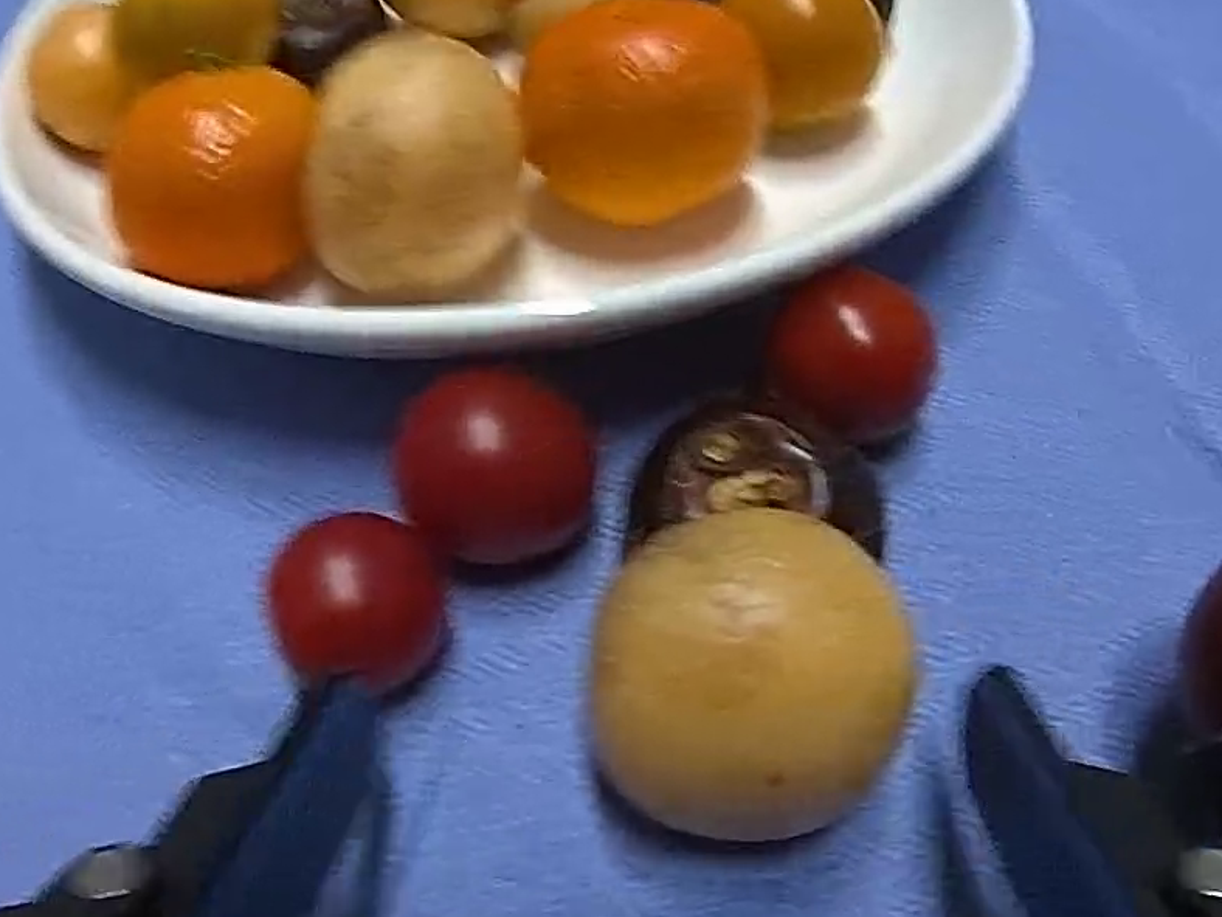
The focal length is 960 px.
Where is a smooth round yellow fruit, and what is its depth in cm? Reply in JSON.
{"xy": [755, 646], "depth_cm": 10.1}
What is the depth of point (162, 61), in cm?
16.0
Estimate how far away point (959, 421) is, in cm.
16.9
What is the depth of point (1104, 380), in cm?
17.6
